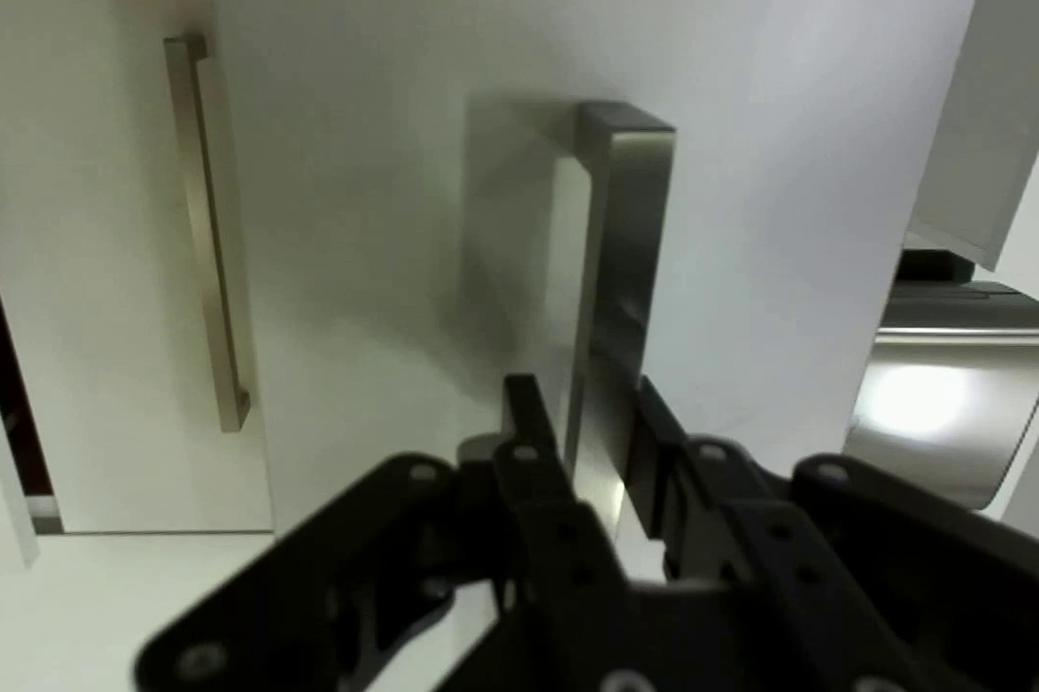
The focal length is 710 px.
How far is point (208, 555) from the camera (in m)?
0.552
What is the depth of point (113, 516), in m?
0.537
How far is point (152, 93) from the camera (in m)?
0.399
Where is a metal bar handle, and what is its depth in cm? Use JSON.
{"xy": [182, 48], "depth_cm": 36.7}
